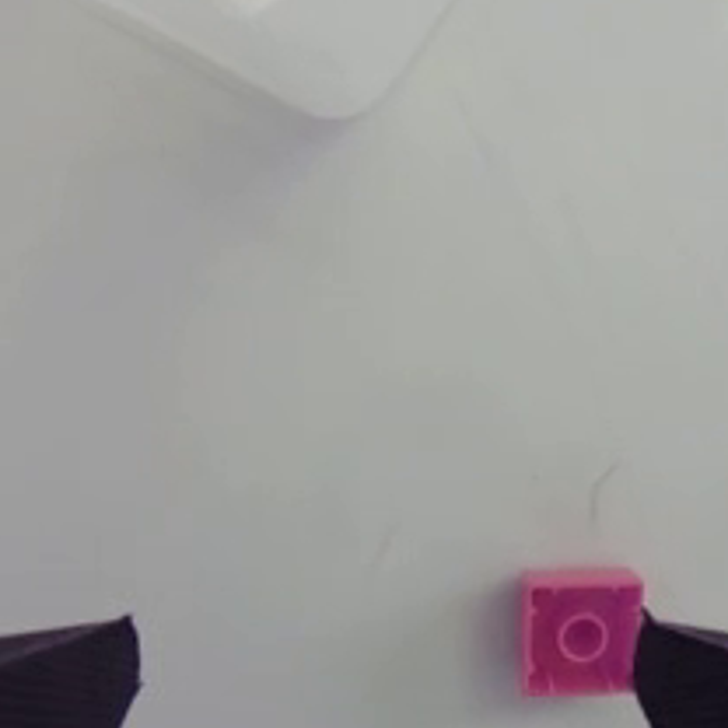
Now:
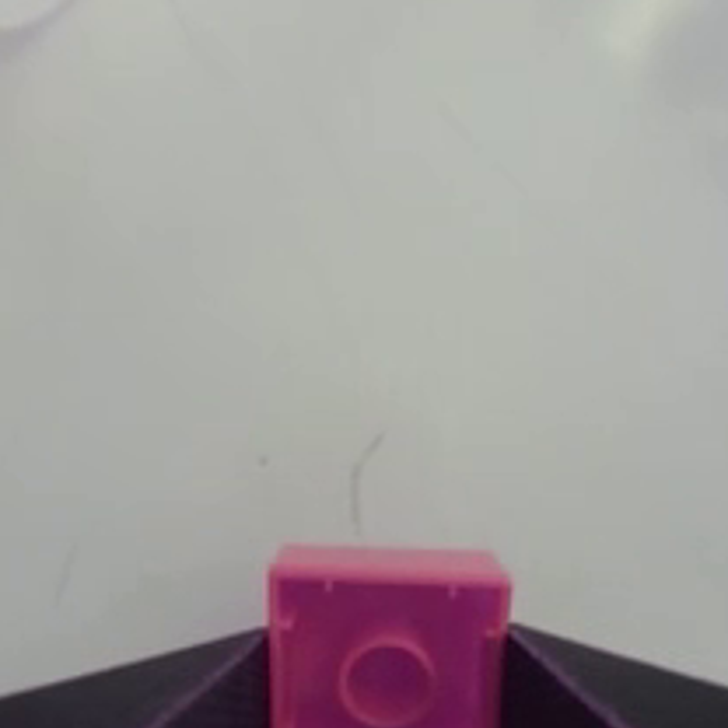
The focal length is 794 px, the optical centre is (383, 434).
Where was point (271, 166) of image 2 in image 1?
[550, 265]
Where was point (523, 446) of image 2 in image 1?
[710, 482]
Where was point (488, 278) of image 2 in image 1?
[697, 362]
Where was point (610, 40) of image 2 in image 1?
out of view
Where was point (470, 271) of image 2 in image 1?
[686, 357]
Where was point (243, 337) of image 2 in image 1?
[527, 392]
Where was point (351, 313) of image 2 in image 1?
[604, 381]
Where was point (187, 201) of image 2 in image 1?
[488, 286]
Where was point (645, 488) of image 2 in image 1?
out of view
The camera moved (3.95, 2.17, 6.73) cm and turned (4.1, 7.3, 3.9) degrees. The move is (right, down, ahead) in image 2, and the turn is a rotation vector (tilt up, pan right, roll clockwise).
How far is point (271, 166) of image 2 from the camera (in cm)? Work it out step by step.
In image 1: (550, 265)
Lens distortion: too large to triangulate
Depth ≈ 15.7 cm
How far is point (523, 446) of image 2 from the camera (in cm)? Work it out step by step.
In image 1: (710, 482)
Lens distortion: too large to triangulate
Depth ≈ 15.5 cm
